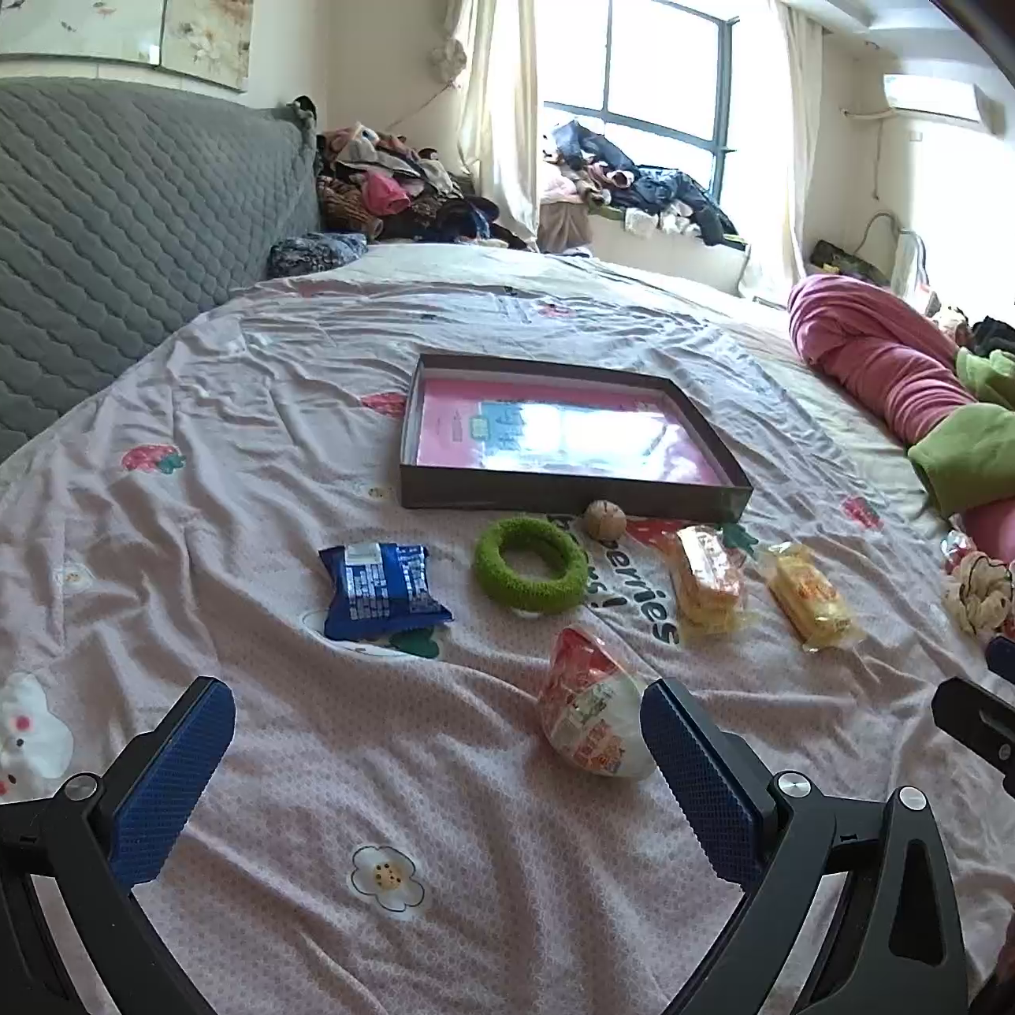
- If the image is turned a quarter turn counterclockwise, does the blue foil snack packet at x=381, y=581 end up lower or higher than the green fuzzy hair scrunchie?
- Lower
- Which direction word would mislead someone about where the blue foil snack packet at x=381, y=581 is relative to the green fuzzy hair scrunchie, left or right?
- Right
